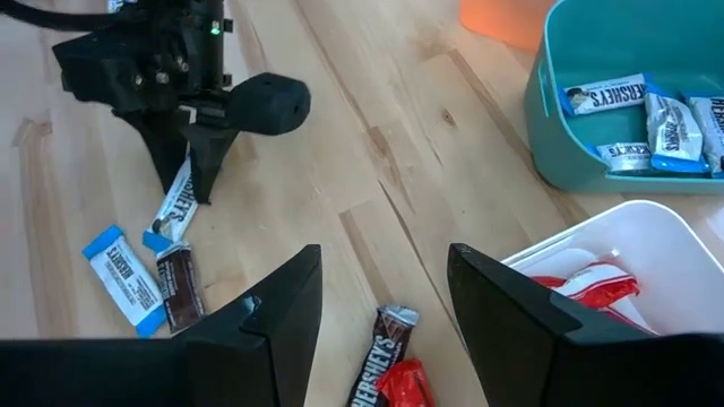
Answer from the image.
[request] A puck slides from the dark brown candy bar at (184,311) horizontally toward the left border of the image. Will it go over the image's central vertical line?
[reply] no
[request] Shifting the gripper to the camera's left: is that moving closer to the dark brown candy bar?
[reply] yes
